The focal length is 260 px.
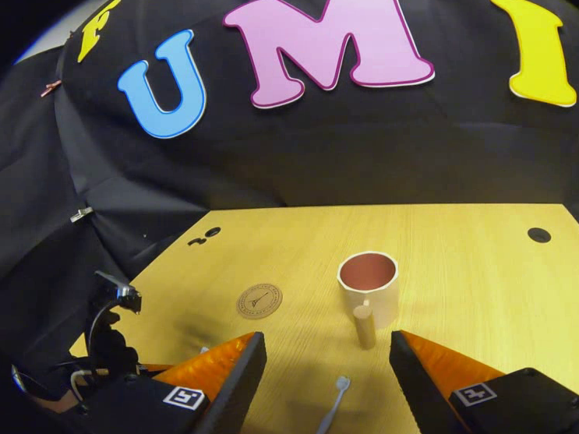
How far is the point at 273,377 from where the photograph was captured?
0.27m

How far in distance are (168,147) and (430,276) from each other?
74.6cm

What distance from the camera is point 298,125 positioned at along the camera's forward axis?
0.49m

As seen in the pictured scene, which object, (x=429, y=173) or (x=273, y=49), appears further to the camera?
(x=429, y=173)

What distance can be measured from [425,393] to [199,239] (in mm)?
733

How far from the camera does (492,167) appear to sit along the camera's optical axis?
38.4 centimetres

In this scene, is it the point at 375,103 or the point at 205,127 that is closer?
the point at 375,103

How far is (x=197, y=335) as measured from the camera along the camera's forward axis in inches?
14.83

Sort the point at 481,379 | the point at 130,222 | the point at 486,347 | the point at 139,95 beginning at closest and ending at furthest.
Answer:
1. the point at 481,379
2. the point at 486,347
3. the point at 139,95
4. the point at 130,222

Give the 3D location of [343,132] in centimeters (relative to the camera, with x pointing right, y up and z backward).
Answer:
(10.4, 19.4, -47.0)

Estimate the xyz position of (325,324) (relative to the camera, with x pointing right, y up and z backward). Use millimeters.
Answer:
(48, -177, -329)

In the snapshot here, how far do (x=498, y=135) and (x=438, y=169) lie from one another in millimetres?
160

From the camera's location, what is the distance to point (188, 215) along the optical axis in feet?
2.86

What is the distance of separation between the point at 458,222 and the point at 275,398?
48.7 cm

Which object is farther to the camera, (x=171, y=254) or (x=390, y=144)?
(x=171, y=254)

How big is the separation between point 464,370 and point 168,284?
0.63 m

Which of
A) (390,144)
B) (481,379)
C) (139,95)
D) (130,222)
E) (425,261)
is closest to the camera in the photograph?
(481,379)

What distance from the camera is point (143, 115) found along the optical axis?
1.841 ft

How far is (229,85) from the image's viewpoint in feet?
1.51

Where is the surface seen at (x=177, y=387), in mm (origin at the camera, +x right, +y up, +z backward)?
(-49, -75, -70)

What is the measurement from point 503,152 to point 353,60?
360 millimetres

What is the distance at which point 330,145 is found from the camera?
503 mm

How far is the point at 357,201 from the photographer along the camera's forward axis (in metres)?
0.60
